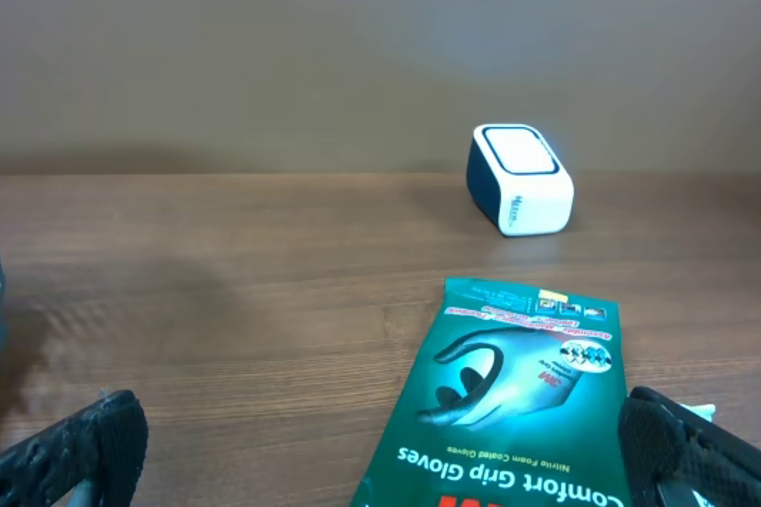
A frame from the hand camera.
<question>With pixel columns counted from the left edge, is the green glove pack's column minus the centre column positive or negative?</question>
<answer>positive</answer>
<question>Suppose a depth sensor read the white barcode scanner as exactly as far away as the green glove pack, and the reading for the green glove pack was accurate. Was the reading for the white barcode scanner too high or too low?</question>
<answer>too low</answer>
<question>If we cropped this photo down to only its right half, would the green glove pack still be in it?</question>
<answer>yes</answer>
